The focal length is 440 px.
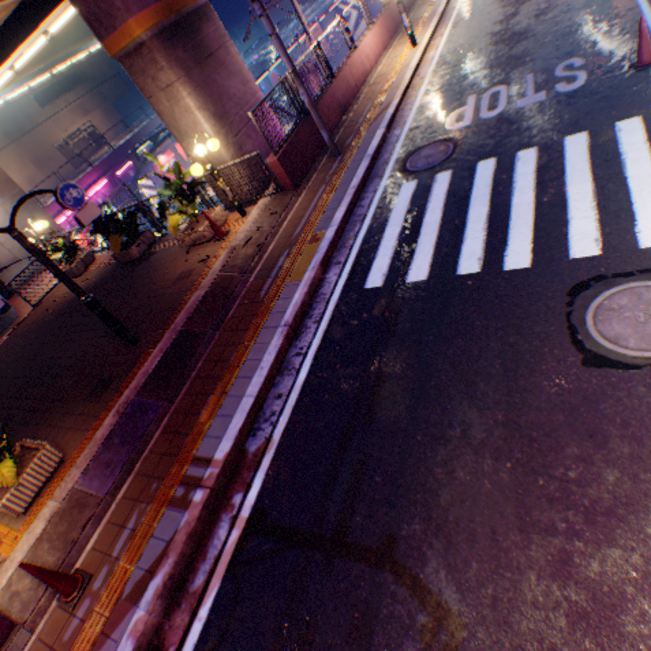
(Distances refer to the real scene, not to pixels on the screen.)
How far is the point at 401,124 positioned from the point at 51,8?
971 cm

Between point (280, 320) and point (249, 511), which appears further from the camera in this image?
point (280, 320)

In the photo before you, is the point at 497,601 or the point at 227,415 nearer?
the point at 497,601

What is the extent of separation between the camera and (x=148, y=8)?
9.46m

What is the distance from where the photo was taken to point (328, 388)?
20.4 feet

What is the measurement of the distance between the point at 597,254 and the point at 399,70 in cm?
1166

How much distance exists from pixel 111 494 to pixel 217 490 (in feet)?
6.30

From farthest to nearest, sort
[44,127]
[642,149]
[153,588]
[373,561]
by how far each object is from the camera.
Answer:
[44,127] → [642,149] → [153,588] → [373,561]

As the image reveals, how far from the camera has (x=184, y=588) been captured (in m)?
5.15

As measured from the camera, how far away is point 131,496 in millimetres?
6327

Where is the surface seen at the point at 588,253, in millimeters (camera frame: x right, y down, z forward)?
(3319, -936, 5629)

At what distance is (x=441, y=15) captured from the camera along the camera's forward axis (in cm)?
1693

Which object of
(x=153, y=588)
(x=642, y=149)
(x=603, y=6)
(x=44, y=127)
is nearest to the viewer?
(x=153, y=588)

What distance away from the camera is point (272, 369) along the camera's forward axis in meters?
6.86

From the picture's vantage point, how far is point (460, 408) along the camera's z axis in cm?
503

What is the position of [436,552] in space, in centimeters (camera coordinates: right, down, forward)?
(99, 204, 420)

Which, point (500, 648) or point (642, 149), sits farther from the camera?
point (642, 149)

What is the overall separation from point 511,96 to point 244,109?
23.1 ft

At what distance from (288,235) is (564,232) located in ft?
18.1

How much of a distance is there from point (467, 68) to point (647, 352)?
10581 mm

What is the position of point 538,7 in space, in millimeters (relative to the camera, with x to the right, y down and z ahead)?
(6290, -9452, 12537)

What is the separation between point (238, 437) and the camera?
6162 mm

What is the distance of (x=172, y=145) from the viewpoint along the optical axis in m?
35.9
